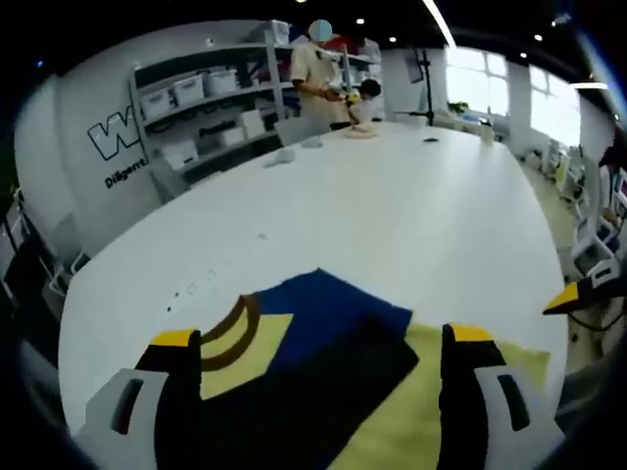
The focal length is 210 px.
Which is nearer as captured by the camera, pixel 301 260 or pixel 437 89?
pixel 301 260

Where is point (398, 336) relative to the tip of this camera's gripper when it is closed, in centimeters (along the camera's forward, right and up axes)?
(7.5, 9.2, -6.3)

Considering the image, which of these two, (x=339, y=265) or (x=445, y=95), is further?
(x=445, y=95)

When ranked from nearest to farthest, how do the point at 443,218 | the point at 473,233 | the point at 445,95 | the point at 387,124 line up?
the point at 473,233
the point at 443,218
the point at 387,124
the point at 445,95

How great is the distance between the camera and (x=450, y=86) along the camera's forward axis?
3.085 m

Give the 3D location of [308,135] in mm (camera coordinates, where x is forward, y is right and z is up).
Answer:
(1207, -60, 624)

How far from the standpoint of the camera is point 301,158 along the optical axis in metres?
0.812

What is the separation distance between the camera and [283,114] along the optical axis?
2.059 metres

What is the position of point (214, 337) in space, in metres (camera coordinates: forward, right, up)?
(0.222, -0.135, -0.133)

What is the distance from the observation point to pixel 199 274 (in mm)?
330

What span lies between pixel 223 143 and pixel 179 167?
1.944 ft

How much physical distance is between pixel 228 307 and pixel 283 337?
3.98 inches

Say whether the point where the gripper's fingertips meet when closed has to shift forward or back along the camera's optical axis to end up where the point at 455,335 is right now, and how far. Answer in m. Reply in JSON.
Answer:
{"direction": "back", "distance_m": 0.049}

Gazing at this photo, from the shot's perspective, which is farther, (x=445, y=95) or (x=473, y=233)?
(x=445, y=95)

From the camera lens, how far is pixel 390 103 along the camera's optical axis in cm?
393.5

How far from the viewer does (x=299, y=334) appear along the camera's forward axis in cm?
22.2

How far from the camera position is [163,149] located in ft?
4.746

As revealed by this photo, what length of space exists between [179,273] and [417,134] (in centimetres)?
132.3

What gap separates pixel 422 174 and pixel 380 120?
138.0cm

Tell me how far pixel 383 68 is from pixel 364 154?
474.5cm

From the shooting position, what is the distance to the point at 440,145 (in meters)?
0.831

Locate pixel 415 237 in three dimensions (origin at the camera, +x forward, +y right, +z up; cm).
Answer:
(33.7, 17.2, -0.5)

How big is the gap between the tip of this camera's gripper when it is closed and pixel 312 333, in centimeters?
11.5

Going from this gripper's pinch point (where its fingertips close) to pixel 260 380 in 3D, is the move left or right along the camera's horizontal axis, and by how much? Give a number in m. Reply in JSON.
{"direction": "left", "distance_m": 0.059}

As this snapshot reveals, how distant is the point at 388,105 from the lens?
13.099 ft

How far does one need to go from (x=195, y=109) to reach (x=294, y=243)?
2257mm

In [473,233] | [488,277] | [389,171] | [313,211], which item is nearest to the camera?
[488,277]
